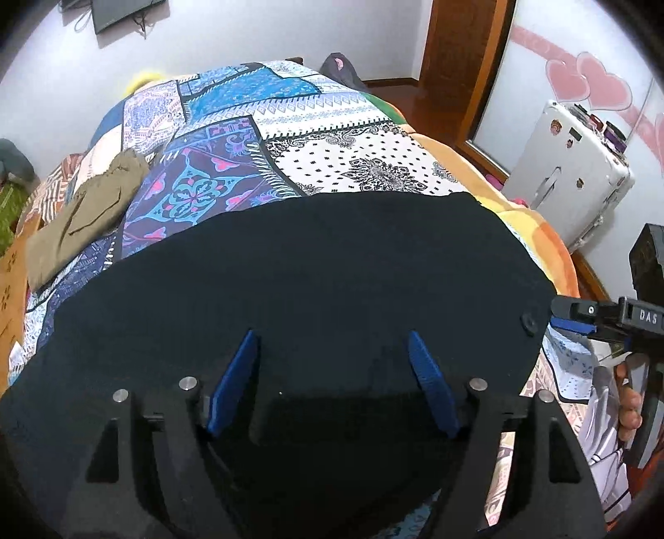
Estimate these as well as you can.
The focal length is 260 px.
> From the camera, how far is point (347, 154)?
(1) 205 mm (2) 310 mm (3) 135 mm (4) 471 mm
2
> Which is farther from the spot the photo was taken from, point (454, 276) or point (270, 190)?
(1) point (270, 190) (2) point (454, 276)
1
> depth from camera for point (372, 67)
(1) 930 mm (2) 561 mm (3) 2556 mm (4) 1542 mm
4
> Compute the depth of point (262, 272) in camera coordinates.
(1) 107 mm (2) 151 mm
2
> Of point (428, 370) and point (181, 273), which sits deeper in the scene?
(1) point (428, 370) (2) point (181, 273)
2
